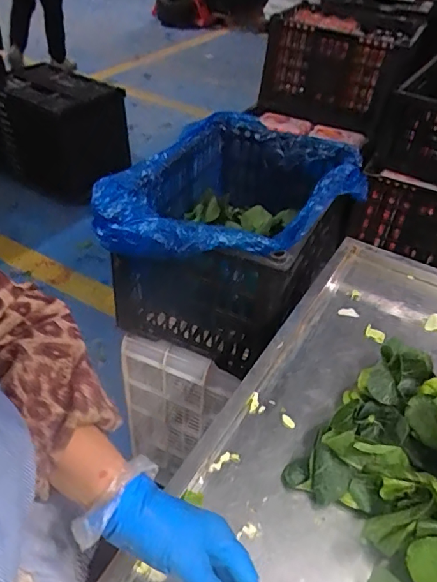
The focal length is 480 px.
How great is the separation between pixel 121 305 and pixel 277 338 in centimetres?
41.1

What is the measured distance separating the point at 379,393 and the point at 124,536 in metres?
0.337

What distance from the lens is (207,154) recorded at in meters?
1.016

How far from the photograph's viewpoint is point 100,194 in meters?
0.780

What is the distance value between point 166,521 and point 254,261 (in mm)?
445

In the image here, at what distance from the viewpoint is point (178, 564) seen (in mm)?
320

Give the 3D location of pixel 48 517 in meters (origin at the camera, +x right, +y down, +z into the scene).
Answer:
(-0.135, 0.180, 0.380)

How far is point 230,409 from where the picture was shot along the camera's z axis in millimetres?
559

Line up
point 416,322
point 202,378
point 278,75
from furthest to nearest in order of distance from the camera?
point 278,75, point 202,378, point 416,322

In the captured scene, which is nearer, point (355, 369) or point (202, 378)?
point (355, 369)

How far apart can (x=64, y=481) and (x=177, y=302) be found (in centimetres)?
56.9

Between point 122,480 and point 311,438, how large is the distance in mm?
275

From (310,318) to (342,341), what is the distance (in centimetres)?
5.6

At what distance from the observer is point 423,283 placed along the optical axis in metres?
0.769

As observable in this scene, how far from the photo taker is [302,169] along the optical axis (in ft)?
3.414

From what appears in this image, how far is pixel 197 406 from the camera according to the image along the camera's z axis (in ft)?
3.273

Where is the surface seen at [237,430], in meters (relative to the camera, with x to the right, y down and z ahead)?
(0.021, 0.159, 0.547)

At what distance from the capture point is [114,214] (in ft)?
2.487

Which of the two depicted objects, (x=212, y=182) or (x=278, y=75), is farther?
(x=278, y=75)

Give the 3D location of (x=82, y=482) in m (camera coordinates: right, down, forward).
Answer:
(-0.099, 0.139, 0.348)

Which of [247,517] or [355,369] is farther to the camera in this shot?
[355,369]

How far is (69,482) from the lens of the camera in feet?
1.152

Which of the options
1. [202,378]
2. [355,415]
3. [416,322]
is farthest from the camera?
[202,378]
